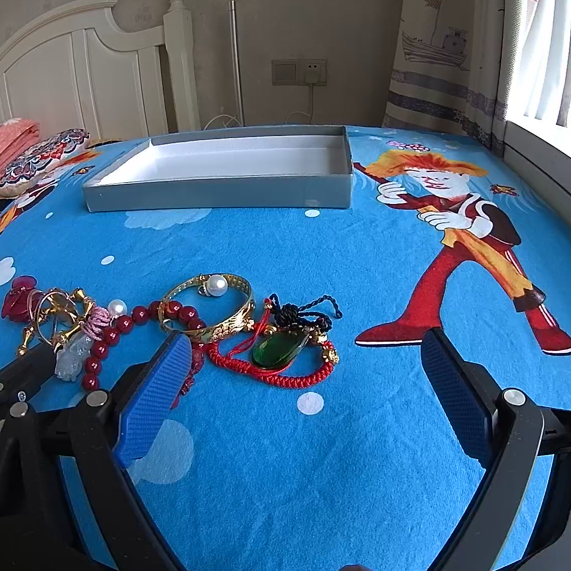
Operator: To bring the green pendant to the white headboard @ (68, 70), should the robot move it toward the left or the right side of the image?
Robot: left
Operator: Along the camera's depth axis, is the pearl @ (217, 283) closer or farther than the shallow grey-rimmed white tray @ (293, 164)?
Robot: closer
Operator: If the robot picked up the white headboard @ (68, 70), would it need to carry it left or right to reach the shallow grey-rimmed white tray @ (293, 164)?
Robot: right
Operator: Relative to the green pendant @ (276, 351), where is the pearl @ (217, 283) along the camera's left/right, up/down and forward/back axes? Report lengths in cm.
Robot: 4.1 centimetres left, then 3.2 centimetres up, then 3.5 centimetres forward
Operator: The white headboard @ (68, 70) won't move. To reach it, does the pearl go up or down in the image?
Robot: up
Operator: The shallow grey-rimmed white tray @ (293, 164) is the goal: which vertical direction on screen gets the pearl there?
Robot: up
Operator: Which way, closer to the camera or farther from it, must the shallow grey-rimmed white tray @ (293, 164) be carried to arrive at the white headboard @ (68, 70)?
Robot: farther
